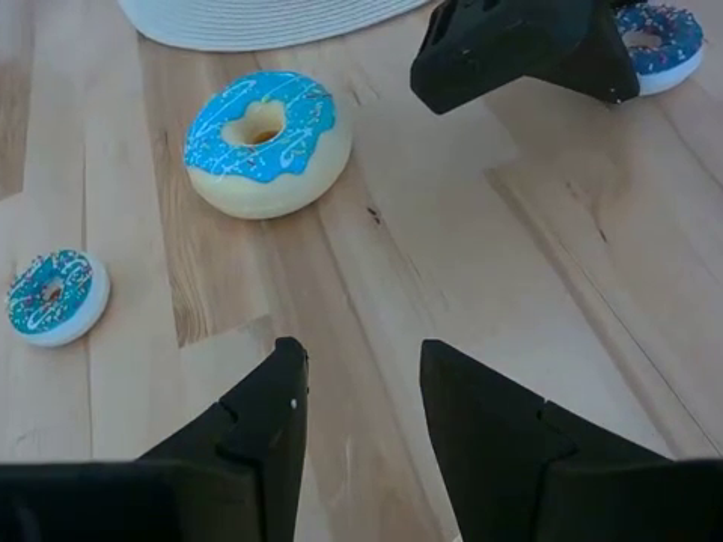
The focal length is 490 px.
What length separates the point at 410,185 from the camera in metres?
0.230

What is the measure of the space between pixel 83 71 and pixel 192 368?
26.1 centimetres

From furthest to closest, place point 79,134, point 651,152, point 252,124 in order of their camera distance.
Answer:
point 79,134, point 252,124, point 651,152

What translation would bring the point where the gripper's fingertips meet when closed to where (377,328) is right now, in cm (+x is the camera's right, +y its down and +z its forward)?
(0.5, 0.3, 8.7)

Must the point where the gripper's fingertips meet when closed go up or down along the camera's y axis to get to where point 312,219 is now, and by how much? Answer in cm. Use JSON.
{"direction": "up", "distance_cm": 4.4}

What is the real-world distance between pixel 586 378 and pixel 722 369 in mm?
41

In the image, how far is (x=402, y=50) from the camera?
27.9cm

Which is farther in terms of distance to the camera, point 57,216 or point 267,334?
point 57,216

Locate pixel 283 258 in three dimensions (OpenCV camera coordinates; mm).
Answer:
(-36, -6, 222)

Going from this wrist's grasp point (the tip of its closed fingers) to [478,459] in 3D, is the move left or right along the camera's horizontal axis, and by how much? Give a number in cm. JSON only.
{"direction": "right", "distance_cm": 1.8}

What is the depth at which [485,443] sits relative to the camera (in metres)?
0.076

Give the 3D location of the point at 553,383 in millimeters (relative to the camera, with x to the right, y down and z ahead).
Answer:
(66, 39, 175)

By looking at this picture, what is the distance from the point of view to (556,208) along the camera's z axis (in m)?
0.210

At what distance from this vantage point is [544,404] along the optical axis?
0.077 metres

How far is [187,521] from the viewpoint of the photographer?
3.6 cm

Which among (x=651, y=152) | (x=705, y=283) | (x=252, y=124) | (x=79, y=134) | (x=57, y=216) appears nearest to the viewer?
(x=705, y=283)

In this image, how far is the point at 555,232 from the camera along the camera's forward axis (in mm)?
205

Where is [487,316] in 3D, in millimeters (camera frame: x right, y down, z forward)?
(47, 17, 191)

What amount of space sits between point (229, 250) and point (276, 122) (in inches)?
2.60

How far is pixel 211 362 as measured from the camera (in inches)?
7.93

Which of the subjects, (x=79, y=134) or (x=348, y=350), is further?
(x=79, y=134)

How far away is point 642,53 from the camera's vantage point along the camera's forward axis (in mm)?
224

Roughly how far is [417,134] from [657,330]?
13.3 cm

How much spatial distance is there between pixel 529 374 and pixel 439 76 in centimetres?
11.1

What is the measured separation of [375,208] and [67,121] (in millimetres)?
229

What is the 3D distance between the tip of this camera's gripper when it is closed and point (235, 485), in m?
0.063
